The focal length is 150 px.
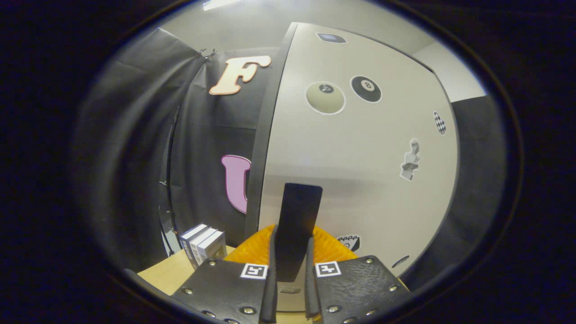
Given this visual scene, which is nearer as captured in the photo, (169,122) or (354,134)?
(354,134)

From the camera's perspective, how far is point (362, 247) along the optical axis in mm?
149

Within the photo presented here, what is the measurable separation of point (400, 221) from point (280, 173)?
17.9cm

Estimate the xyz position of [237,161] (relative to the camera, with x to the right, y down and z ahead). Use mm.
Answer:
(-233, -31, 610)

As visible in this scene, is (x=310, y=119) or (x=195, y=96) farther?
(x=195, y=96)

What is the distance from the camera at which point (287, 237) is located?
0.109 metres

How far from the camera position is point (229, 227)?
2.049 ft

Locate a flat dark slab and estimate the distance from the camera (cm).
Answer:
(297, 225), 10.9 cm

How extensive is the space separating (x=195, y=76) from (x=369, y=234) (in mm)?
1095

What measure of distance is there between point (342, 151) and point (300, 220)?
0.086 m

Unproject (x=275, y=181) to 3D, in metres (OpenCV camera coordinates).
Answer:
(-0.015, 0.015, 0.140)

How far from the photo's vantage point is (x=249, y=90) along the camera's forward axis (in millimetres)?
616

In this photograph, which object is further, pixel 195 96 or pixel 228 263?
pixel 195 96

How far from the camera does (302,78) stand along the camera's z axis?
0.138 metres

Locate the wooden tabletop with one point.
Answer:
(168, 274)

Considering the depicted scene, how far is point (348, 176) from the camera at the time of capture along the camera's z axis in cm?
14.3

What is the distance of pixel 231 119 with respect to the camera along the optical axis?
0.617 metres

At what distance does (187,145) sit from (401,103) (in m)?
0.810

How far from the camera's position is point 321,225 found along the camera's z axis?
5.67 inches
